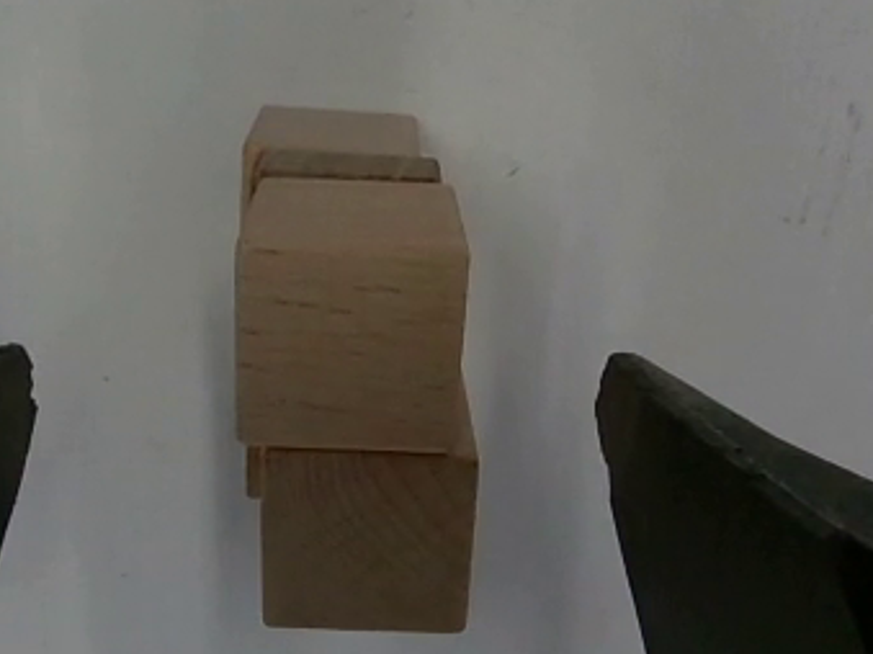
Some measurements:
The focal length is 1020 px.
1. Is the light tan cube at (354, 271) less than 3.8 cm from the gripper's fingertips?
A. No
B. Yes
B.
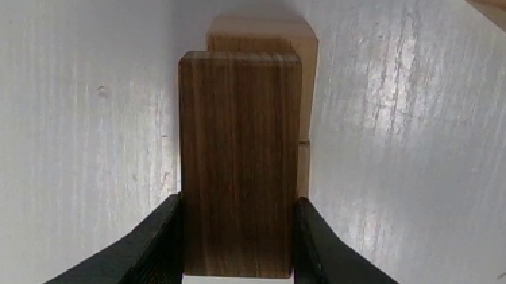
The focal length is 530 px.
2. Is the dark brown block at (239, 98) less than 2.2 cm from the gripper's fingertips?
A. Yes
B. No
B.
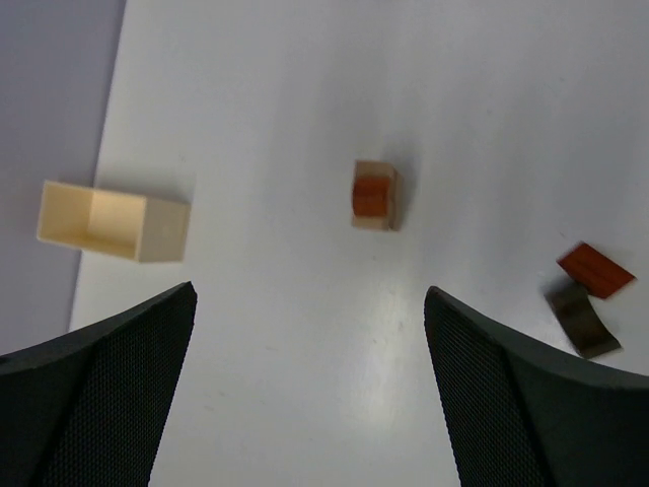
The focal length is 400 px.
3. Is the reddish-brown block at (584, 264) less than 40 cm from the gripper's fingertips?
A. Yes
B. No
A.
